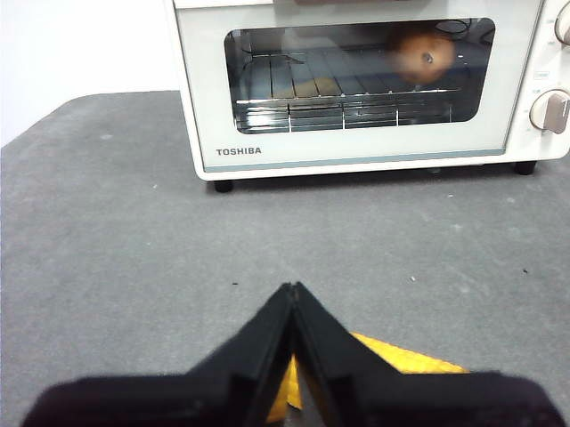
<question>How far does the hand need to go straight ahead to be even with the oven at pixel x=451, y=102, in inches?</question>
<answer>11</answer>
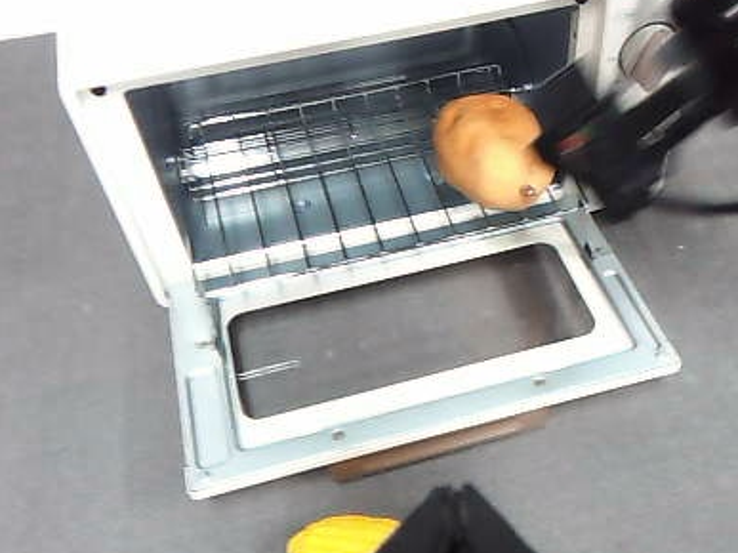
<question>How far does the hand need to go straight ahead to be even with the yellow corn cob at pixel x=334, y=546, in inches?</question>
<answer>11</answer>
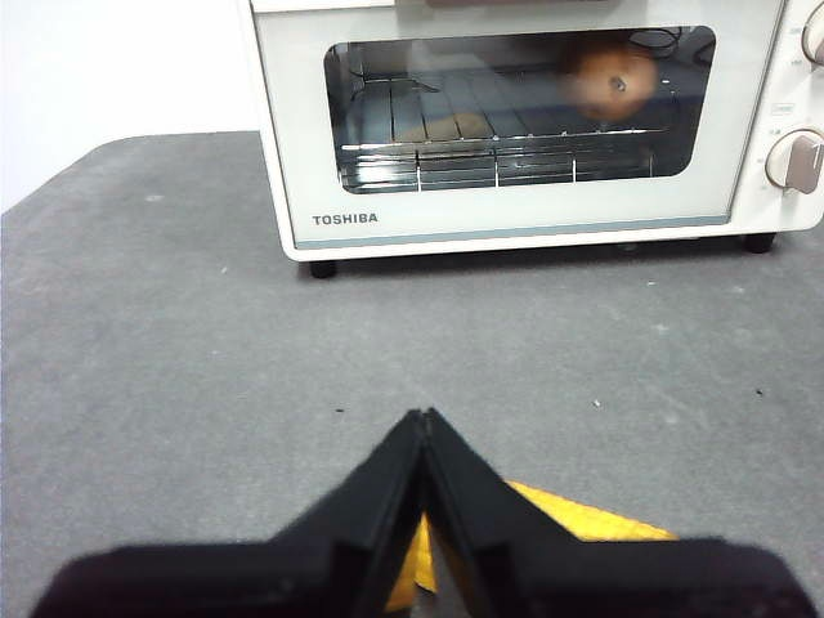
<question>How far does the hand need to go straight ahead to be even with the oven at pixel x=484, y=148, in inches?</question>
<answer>11</answer>
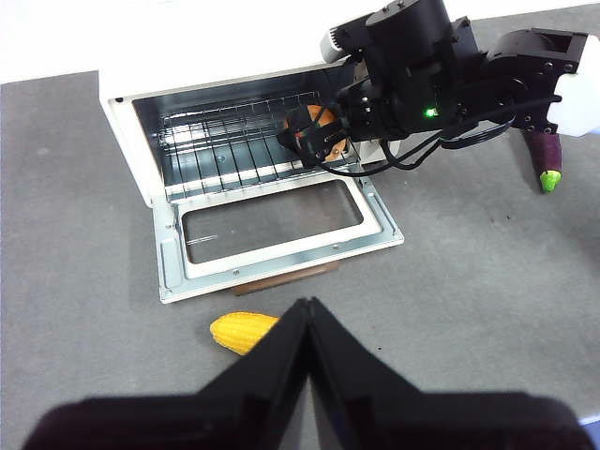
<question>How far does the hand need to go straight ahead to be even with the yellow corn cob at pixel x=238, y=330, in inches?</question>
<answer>11</answer>
